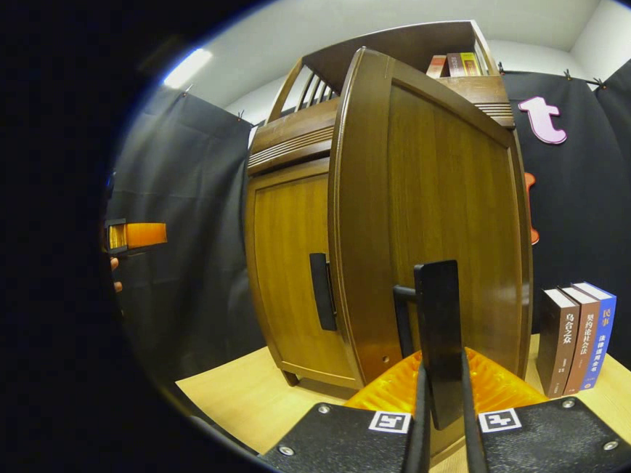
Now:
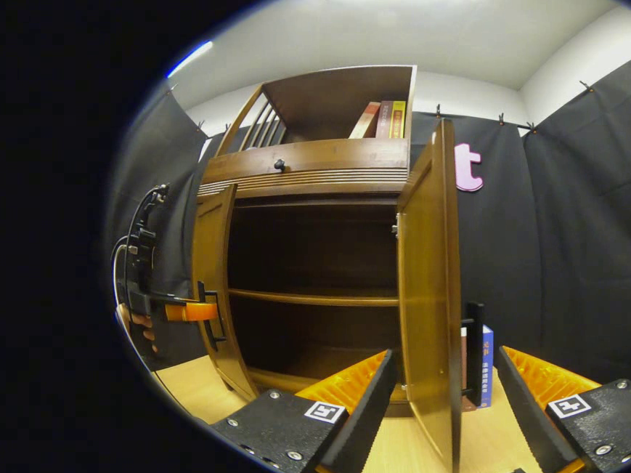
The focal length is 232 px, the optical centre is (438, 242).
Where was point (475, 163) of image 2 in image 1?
[555, 115]
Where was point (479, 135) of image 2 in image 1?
[551, 90]
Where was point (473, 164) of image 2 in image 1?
[553, 117]
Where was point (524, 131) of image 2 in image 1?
[593, 86]
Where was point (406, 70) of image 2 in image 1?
[465, 24]
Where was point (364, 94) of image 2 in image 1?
[425, 51]
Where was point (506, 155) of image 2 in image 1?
[583, 109]
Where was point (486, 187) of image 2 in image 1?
[571, 141]
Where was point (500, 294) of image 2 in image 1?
[598, 259]
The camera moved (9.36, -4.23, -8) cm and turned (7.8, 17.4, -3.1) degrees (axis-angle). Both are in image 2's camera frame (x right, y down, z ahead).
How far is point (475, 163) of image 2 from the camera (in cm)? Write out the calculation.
Same point in image 1: (555, 115)
Lens distortion: too large to triangulate
Depth ≈ 106.8 cm
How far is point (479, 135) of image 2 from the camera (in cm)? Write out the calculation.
Same point in image 1: (551, 90)
Lens distortion: too large to triangulate
Depth ≈ 111.3 cm
